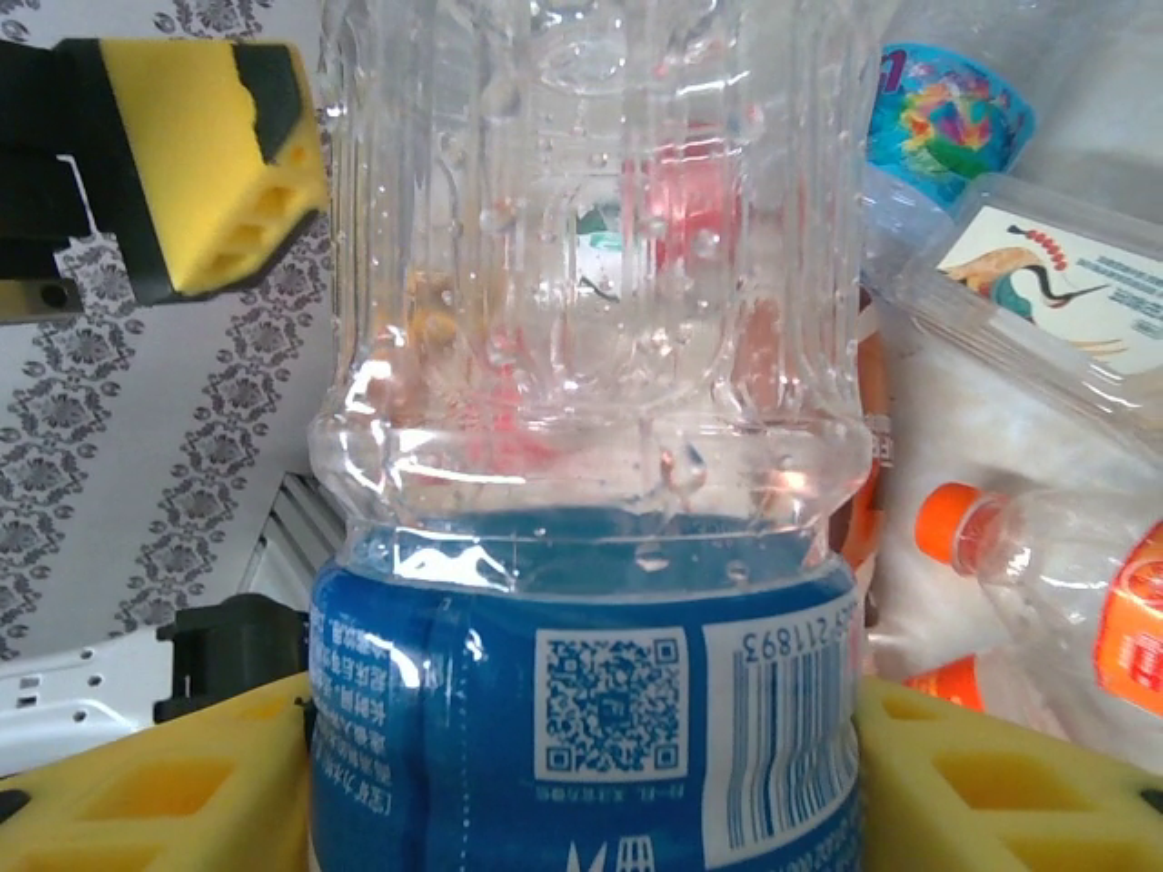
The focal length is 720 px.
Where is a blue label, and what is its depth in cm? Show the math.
Pixel: (951, 122)
Opposite edges: (880, 86), (1010, 166)
Span in the image = sqrt((1010 - 880)^2 + (166 - 86)^2) = 153 px
Actual span: about 5.7 cm
Distance from the camera = focal length * actual span / span in the image = 720 * 5.7 / 153 = 26.8 cm
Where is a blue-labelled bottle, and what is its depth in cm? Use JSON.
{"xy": [587, 449], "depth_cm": 7.2}
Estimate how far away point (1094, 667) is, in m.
0.204
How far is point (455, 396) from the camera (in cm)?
7.4
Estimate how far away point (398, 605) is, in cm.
6.4
